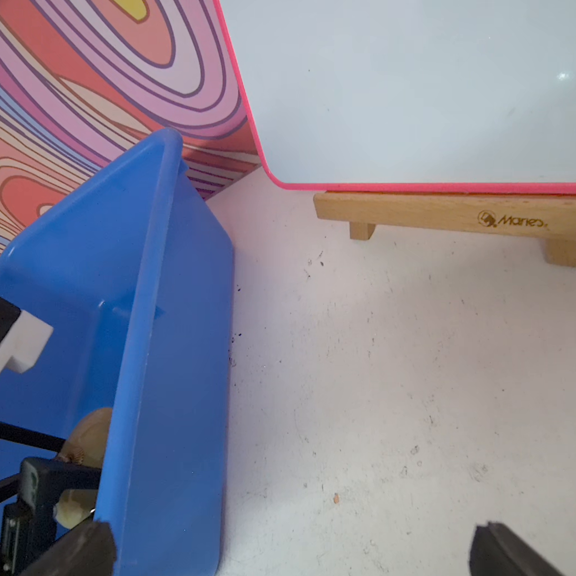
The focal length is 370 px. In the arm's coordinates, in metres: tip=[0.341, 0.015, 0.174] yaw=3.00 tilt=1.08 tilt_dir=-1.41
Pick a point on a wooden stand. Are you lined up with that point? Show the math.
Wooden stand: pixel (559, 218)
Going straight down, the gripper lands at: (436, 561)
Error right in the image ≈ 0.106 m
Error up in the image ≈ 0.152 m
Image right, in the arm's axes = (cos(yaw), sin(yaw)) = (cos(3.00), sin(3.00)) = (-0.990, 0.141)
Image up, in the arm's axes = (-sin(yaw), cos(yaw)) = (-0.141, -0.990)
Move = error right * image right + error up * image up = 0.106 * (-0.990, 0.141) + 0.152 * (-0.141, -0.990) = (-0.126, -0.136) m
Goal = tip + move = (0.341, 0.015) + (-0.126, -0.136) = (0.215, -0.121) m
Distance to move = sqrt((-0.126)^2 + (-0.136)^2) = 0.185 m
Lined up (within 0.02 m)? 0.185 >= 0.02, so no
